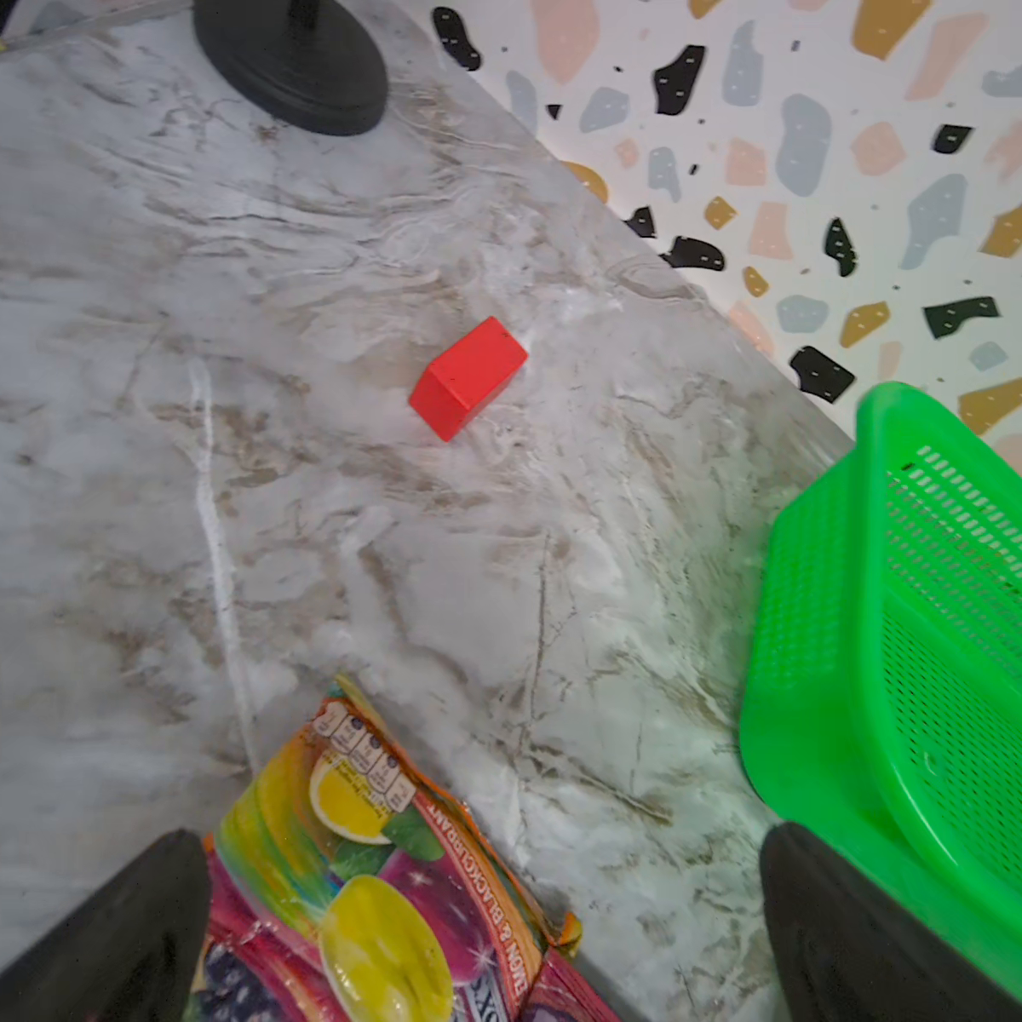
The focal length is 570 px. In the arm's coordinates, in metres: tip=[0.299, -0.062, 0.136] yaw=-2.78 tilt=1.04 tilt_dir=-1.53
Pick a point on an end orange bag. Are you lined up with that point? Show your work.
End orange bag: at (366, 928)
Where the gripper would land if lowered vertically: (328, 859)
Offset right in the image ≈ 0.014 m
Offset up in the image ≈ -0.017 m
Image right, in the arm's axes = (cos(yaw), sin(yaw)) = (cos(-2.78), sin(-2.78)) = (-0.935, -0.354)
Image up, in the arm's axes = (-sin(yaw), cos(yaw)) = (0.354, -0.935)
Move = offset right × image right + offset up × image up = 0.014 × (-0.935, -0.354) + (-0.017) × (0.354, -0.935) = (-0.019, 0.011) m
New position = tip + move = (0.299, -0.062) + (-0.019, 0.011) = (0.280, -0.051) m
Length of the move = √((-0.019)² + 0.011²) = 0.022 m
Lined up (within 0.02 m)? 0.022 ≥ 0.02, so no
